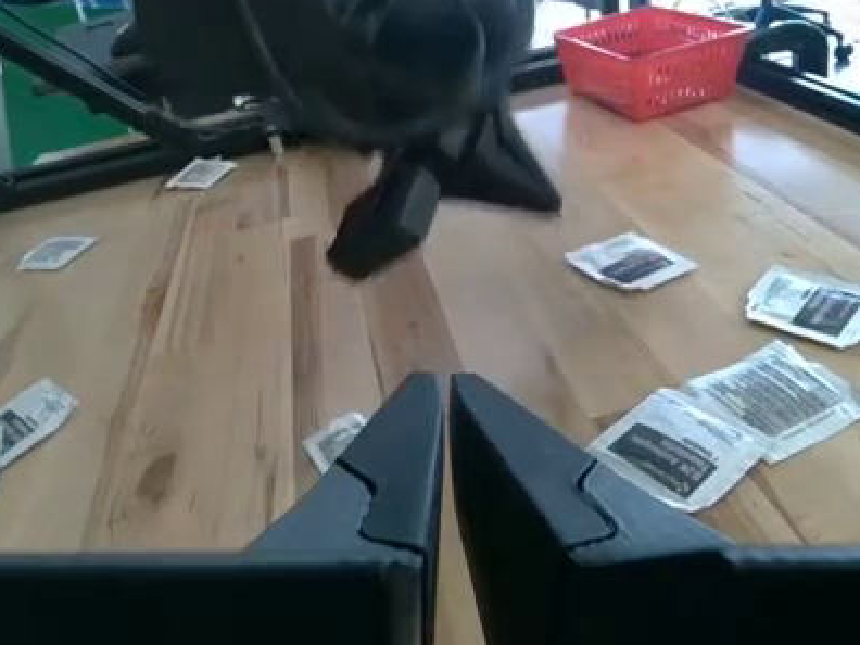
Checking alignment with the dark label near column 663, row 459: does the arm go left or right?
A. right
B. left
A. right
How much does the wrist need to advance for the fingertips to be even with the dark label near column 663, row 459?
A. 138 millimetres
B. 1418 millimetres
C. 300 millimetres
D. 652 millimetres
A. 138 millimetres
